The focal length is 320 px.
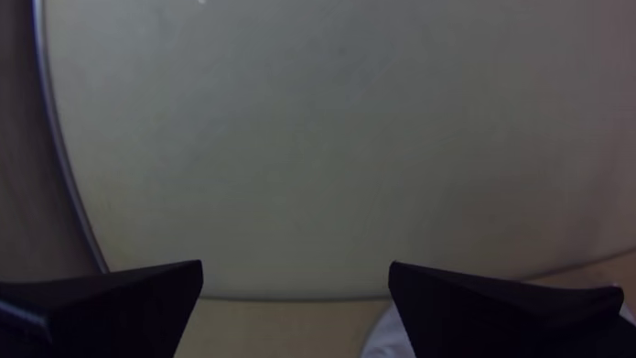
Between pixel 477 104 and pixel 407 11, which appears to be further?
pixel 477 104

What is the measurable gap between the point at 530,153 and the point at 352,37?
339 millimetres

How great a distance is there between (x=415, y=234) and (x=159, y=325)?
0.465 metres

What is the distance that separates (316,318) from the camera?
0.484 m

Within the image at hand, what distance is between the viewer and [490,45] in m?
0.370

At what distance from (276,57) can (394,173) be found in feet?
0.744

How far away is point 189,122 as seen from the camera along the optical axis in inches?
15.84

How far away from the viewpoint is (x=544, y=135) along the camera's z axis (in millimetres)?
422

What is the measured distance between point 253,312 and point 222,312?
53 mm

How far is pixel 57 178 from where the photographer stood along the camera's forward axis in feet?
1.311

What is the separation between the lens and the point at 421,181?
451 mm

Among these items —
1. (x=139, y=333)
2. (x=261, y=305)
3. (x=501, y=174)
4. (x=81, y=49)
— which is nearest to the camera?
(x=139, y=333)

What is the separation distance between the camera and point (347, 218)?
0.472 meters

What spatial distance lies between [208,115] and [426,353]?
39.3cm

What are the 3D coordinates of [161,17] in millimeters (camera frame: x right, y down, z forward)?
(-199, -213, 336)

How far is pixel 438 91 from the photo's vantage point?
398 millimetres

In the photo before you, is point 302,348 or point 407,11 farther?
point 302,348

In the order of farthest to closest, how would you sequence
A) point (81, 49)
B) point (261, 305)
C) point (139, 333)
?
point (261, 305)
point (81, 49)
point (139, 333)

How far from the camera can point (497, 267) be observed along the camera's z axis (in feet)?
1.721

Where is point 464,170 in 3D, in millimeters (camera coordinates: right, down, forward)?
(222, -14, 445)

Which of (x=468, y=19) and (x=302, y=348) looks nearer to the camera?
(x=468, y=19)

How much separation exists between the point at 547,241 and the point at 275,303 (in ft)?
1.791

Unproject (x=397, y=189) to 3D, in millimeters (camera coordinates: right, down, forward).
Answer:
(117, 14, 454)
